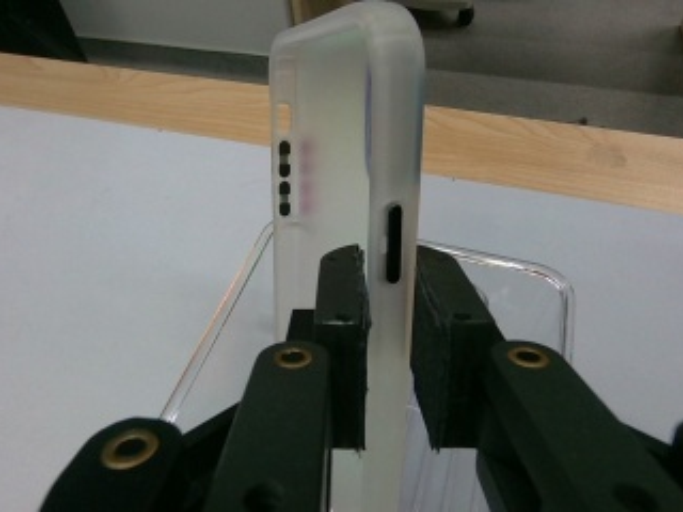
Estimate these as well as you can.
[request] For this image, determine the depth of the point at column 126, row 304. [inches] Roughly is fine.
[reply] 9
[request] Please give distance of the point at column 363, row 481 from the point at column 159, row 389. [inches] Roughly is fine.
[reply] 5
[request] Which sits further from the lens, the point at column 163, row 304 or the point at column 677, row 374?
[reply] point at column 163, row 304
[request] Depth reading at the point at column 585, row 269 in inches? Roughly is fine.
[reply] 9
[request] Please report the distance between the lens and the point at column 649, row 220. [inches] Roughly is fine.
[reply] 9
